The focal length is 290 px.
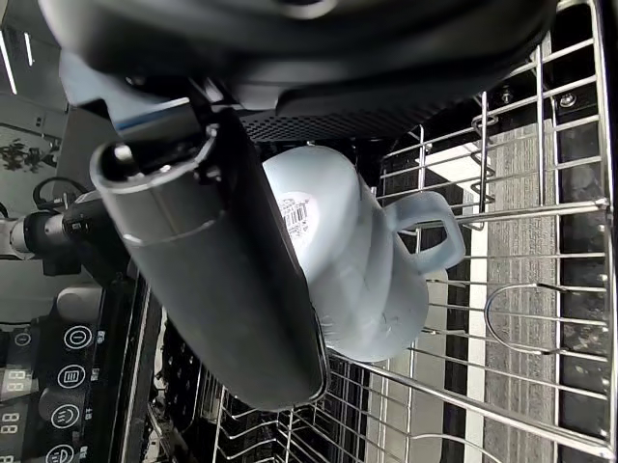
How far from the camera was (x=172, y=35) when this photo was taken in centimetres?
4.2

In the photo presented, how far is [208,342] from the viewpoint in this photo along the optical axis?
71 mm

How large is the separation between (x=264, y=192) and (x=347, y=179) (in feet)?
0.217

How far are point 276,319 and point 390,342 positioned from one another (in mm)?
94

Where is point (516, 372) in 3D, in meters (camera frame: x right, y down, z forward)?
(0.168, 0.107, 0.234)

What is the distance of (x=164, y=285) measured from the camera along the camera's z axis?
6.2cm

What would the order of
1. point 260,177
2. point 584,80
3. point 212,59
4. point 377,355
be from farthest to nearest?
1. point 584,80
2. point 377,355
3. point 260,177
4. point 212,59

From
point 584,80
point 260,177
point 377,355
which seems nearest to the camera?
point 260,177

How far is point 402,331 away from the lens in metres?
0.149

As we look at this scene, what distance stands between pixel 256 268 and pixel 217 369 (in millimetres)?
35

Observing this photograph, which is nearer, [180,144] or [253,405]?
[180,144]

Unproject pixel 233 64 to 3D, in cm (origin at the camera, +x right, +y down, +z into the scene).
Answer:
(-1.2, -2.9, 4.8)

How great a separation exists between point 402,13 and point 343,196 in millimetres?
80

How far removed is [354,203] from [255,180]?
6.6cm

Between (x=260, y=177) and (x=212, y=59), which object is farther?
(x=260, y=177)

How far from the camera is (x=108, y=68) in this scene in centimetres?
4.7

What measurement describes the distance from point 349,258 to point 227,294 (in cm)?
6.7

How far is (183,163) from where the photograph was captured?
0.167ft

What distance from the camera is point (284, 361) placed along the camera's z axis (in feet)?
0.270

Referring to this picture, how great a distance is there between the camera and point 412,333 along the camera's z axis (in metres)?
0.154

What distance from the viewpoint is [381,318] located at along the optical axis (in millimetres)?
140

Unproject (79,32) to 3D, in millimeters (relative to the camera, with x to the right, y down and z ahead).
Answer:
(-33, -30, 42)
